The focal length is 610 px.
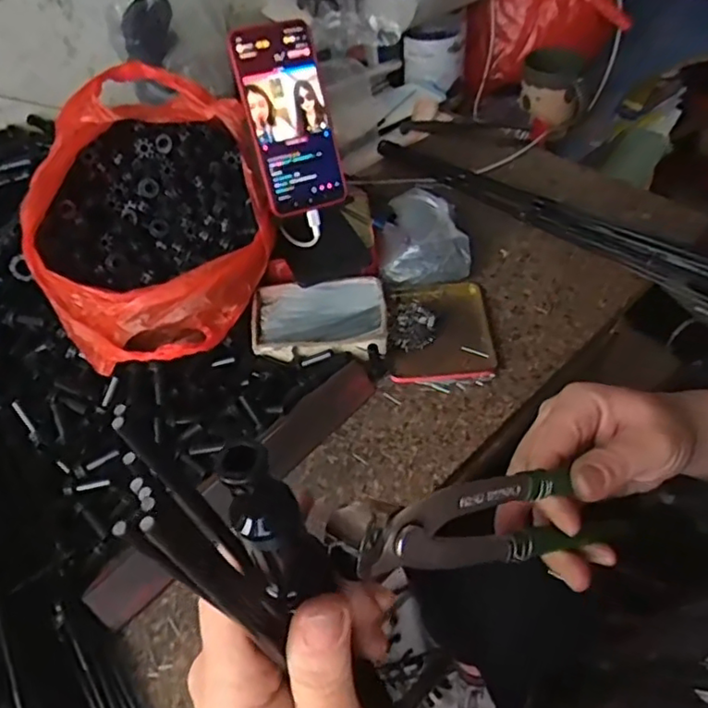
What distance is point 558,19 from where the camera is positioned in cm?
91.7

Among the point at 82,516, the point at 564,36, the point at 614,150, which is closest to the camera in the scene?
the point at 82,516

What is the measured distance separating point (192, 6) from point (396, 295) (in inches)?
16.09

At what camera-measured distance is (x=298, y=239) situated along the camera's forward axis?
0.62 meters

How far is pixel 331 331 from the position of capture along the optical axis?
604 mm

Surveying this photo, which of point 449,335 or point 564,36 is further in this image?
point 564,36

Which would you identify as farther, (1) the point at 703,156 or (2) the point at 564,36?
(1) the point at 703,156

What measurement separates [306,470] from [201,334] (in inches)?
6.25

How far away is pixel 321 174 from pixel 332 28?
0.37m

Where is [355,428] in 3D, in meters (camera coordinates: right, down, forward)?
(0.001, 0.066, 0.548)

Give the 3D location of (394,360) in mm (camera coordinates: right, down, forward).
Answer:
(38, 7, 588)

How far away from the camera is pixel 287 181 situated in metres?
0.58

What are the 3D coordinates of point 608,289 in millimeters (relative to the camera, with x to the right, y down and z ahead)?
(264, -67, 638)

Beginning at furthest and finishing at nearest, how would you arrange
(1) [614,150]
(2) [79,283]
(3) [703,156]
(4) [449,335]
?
1. (3) [703,156]
2. (1) [614,150]
3. (4) [449,335]
4. (2) [79,283]

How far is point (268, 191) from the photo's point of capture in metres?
0.58

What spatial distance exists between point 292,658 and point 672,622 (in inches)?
8.87

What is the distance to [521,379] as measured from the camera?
56.6 centimetres

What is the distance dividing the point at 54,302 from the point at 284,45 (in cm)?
31.2

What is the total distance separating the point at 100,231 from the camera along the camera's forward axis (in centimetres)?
59.4

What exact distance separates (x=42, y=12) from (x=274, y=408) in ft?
1.84

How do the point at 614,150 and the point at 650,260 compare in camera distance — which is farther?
the point at 614,150

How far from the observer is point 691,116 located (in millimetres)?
1246

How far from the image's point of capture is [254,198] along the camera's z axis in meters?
0.58
